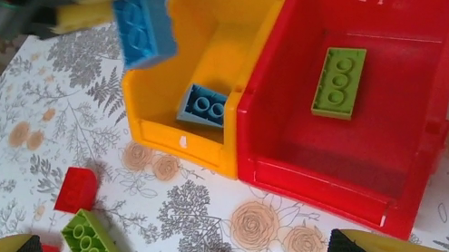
toward the green brick @ (91, 245), the camera-relative depth direction for the blue brick @ (147, 41): farther
Going from the green brick @ (91, 245) to the green lego @ (335, 98) in camera left/right, up/down and forward/back terms: 213 mm right, 136 mm up and 35 mm back.
The horizontal direction the green lego @ (335, 98) must move in the image to reach the blue brick @ (147, 41) is left.
Vertical direction of the green lego @ (335, 98) from the blue brick @ (147, 41) in the frame: down
